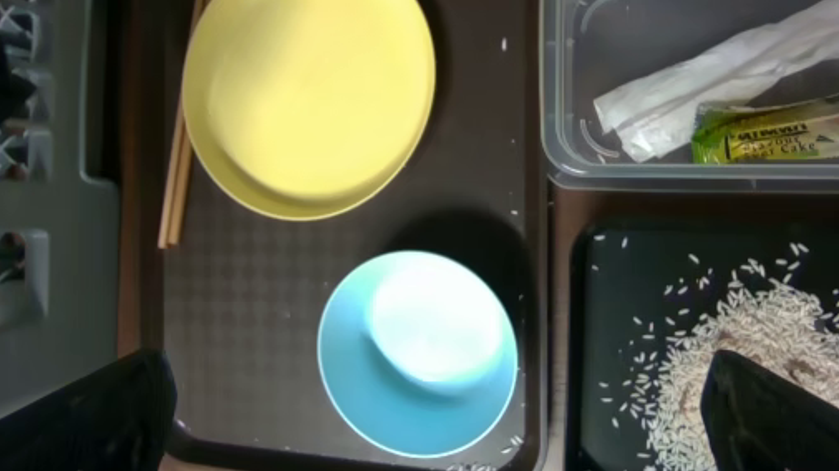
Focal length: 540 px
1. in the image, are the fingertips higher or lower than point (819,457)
Higher.
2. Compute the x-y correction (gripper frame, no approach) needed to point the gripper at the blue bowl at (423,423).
Left: 6 mm / down: 193 mm.
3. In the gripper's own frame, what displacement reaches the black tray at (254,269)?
Left: 130 mm / down: 137 mm / forward: 261 mm.
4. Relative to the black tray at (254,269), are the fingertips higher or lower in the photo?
Lower.
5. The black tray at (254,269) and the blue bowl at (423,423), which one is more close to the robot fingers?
The blue bowl.
